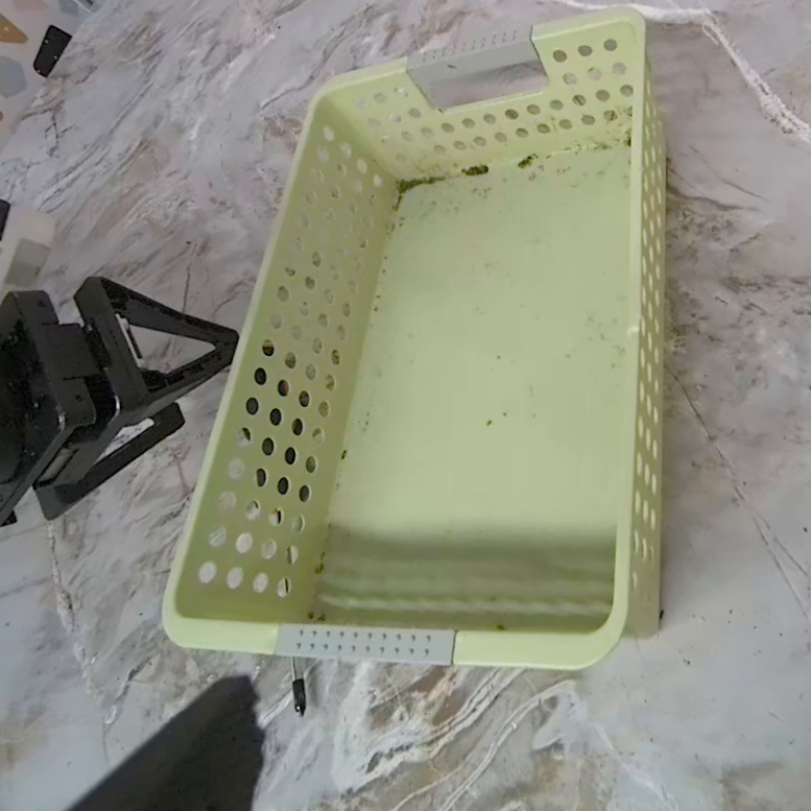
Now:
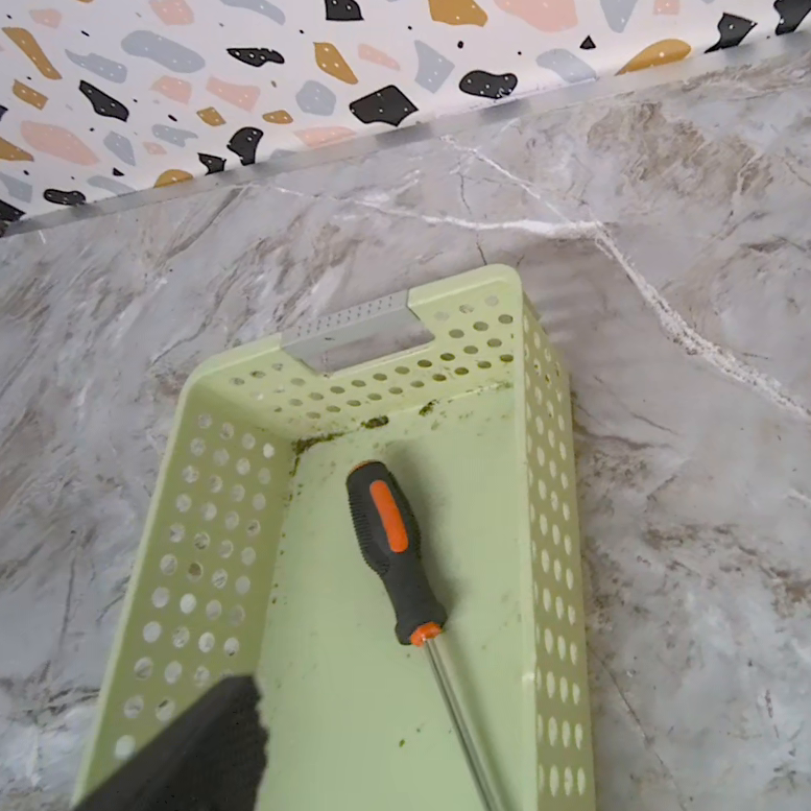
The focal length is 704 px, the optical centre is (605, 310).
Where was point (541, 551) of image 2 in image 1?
[642, 255]
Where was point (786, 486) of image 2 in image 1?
out of view
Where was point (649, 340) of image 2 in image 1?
[747, 118]
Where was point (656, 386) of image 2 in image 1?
[749, 158]
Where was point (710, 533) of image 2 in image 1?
[786, 283]
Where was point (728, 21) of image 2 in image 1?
out of view
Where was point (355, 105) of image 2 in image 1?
out of view
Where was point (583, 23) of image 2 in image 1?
out of view
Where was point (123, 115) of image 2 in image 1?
out of view
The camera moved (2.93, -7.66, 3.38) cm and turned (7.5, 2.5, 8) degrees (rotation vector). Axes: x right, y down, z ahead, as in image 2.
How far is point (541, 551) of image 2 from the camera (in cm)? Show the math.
Match in image 1: (642, 255)
Lens distortion: small, but non-square pixels can throw off triangulation
Depth by eye ≈ 29.3 cm
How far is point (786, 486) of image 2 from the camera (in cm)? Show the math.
Match in image 1: out of view, so can't triangulate
Depth by eye ≈ 33.0 cm
